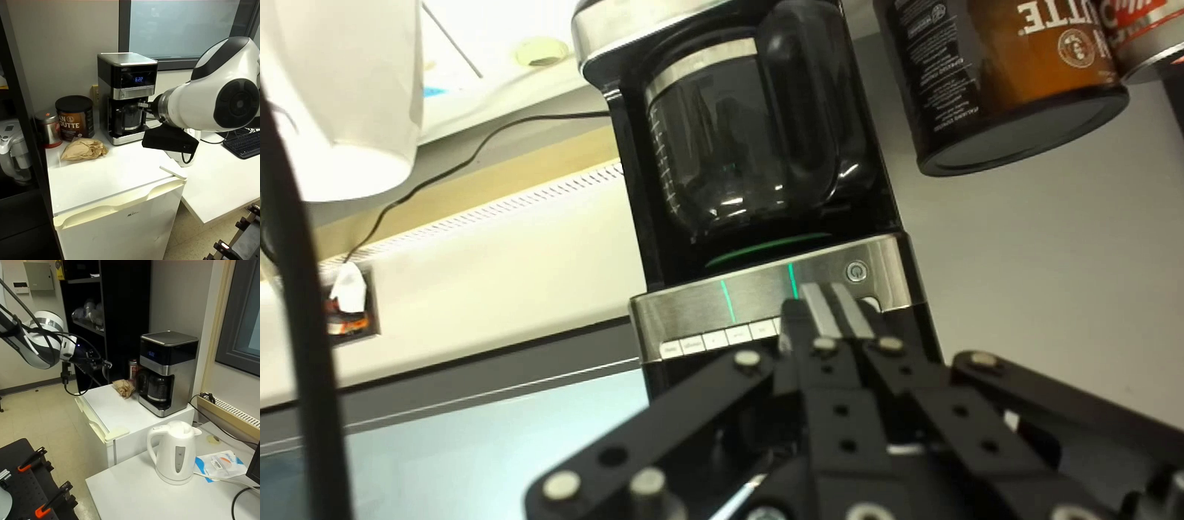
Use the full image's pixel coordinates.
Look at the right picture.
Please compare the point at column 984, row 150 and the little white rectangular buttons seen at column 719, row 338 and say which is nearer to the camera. The little white rectangular buttons seen at column 719, row 338
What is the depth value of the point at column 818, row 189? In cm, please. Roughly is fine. Approximately 33 centimetres
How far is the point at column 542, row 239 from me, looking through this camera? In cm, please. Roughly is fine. Approximately 86 centimetres
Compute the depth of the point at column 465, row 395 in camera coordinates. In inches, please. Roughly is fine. Approximately 34 inches
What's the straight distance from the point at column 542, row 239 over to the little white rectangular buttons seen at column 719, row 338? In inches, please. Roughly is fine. Approximately 23 inches
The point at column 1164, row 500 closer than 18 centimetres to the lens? Yep
